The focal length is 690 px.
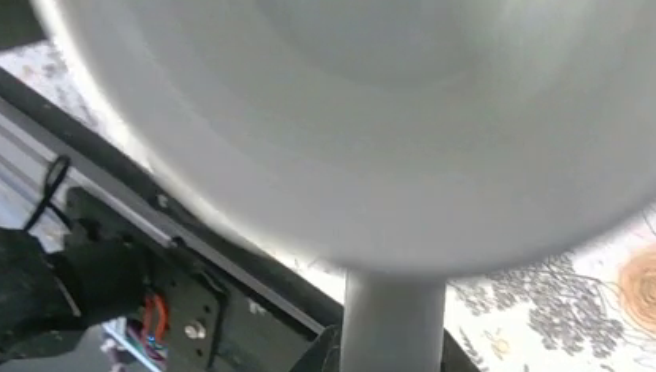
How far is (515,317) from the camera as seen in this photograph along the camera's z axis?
0.352 meters

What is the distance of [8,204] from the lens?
69.5 cm

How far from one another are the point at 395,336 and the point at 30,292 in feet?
1.330

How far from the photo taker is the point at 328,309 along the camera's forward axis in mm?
441

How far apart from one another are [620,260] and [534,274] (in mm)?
45

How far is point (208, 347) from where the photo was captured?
1.708ft

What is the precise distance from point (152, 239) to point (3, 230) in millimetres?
106

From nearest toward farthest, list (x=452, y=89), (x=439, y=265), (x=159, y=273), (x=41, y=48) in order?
(x=439, y=265)
(x=452, y=89)
(x=159, y=273)
(x=41, y=48)

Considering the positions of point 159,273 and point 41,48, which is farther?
point 41,48

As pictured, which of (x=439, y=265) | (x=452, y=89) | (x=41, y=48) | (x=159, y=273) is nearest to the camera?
(x=439, y=265)

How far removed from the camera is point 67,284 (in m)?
0.500

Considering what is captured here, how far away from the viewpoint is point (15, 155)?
67.1 centimetres

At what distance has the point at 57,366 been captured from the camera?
0.687 meters

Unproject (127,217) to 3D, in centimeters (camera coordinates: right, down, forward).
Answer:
(-15.9, 2.7, 56.4)

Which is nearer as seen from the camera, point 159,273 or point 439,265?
point 439,265

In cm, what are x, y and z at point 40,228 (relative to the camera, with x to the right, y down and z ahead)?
(-26.3, 4.1, 65.4)

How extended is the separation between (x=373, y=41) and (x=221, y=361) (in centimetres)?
44.0

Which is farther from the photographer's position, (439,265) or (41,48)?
(41,48)

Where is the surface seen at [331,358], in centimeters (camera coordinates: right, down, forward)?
(0.1, 3.1, 11.9)

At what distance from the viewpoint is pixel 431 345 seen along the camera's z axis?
0.117 meters

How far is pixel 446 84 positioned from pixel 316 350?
5.2cm

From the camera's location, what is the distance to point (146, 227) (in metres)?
0.549

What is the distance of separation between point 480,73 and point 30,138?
23.79 inches
